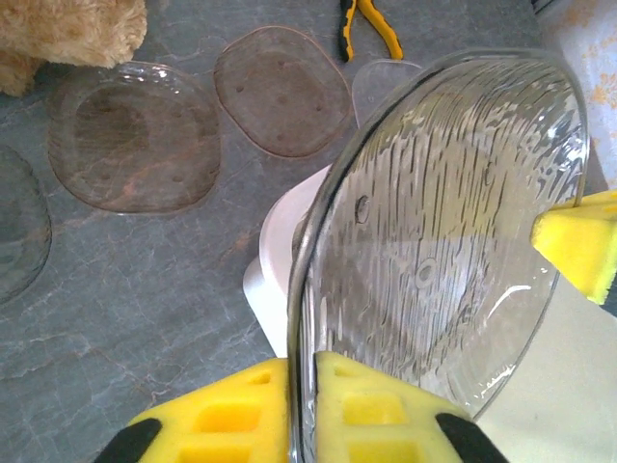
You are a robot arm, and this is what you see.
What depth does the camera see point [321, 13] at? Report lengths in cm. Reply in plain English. Point [321, 13] sits 46 cm from the camera.
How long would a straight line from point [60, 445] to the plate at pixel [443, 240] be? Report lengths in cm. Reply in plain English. The real-world distance between point [60, 445] and the plate at pixel [443, 240] is approximately 32 cm.
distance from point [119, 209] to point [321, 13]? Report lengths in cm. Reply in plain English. The distance from point [119, 209] to point [321, 13] is 33 cm.
